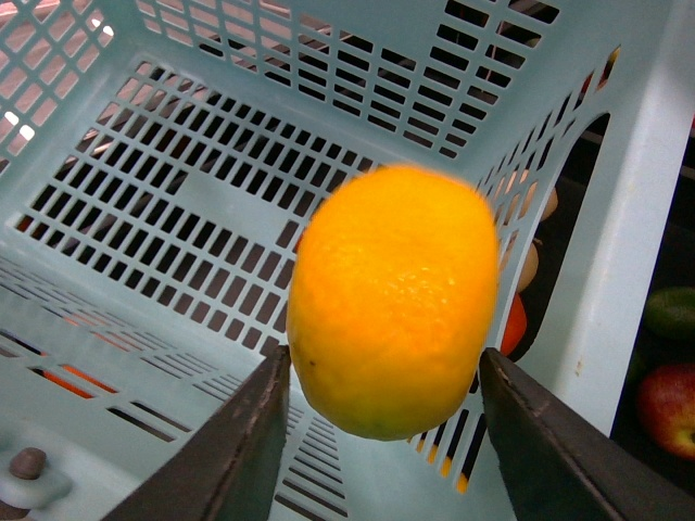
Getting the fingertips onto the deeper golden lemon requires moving 2 mm to the right, 22 mm up and 1 mm back.
